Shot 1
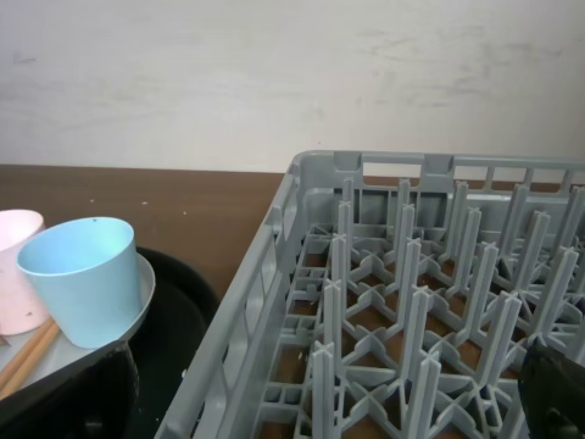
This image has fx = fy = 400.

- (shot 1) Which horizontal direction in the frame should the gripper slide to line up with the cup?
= left
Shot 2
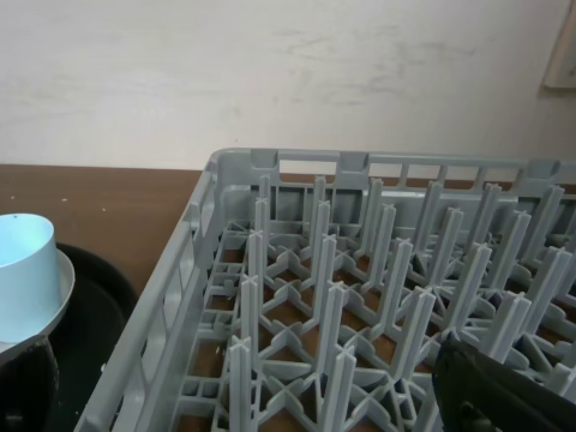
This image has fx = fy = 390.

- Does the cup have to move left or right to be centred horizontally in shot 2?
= right
